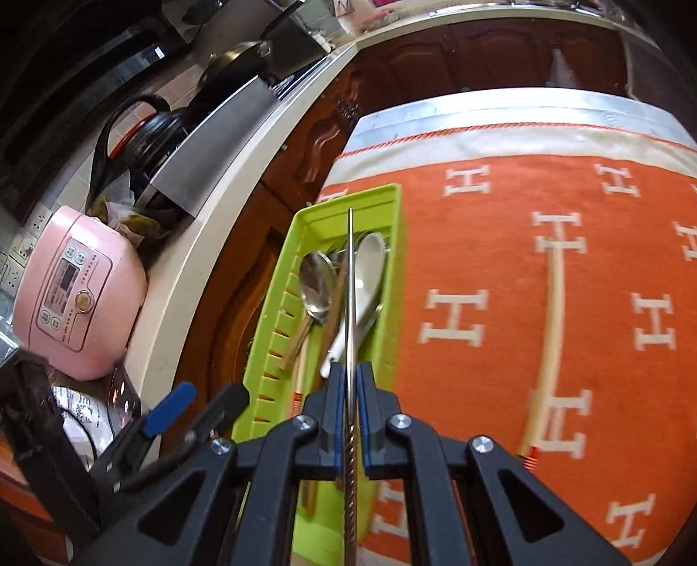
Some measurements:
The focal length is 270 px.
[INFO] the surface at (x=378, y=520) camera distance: 14.2 centimetres
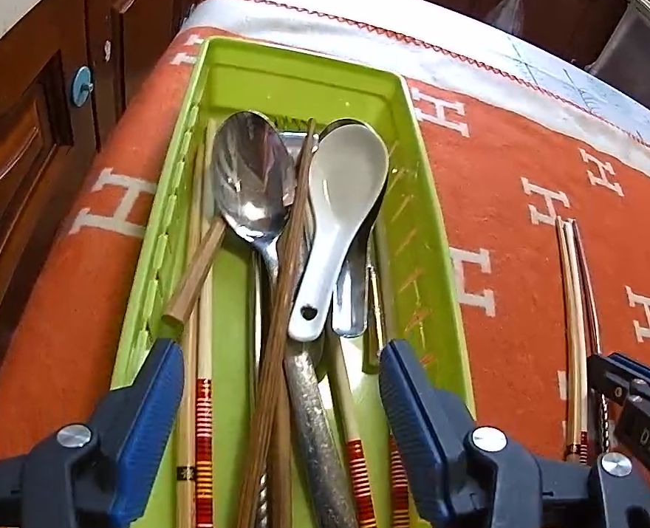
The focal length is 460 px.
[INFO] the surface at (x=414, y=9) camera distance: 44.7 centimetres
